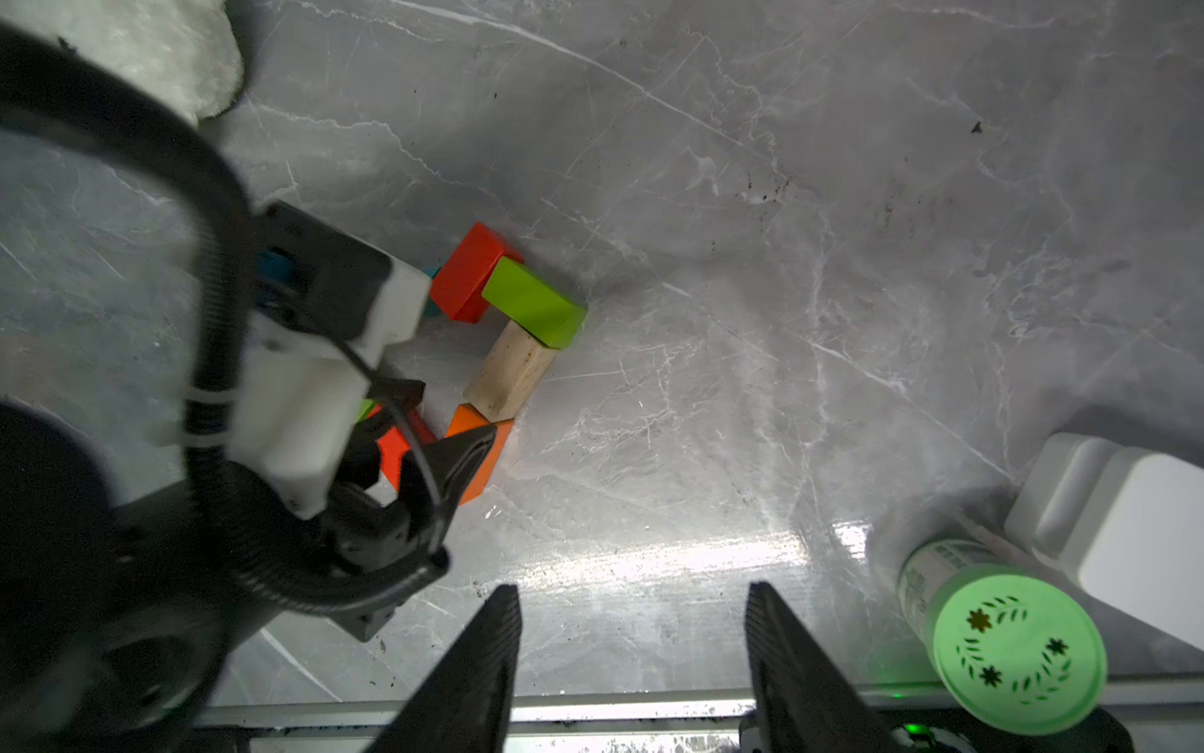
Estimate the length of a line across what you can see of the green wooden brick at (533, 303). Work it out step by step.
Actual size ≈ 3.0 cm
Opposite edges: (518, 324), (547, 284)
Size in pixels = √((547 - 518)² + (324 - 284)²) = 49 px
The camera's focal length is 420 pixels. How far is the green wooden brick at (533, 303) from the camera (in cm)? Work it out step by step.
Distance = focal length × actual size / size in pixels = 420 × 3.0 / 49 = 25.7 cm
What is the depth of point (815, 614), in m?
0.261
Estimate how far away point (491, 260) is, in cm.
28.1
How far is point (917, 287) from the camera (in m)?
0.249
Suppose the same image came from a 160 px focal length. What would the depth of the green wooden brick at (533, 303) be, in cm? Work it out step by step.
Distance = focal length × actual size / size in pixels = 160 × 3.0 / 49 = 9.8 cm
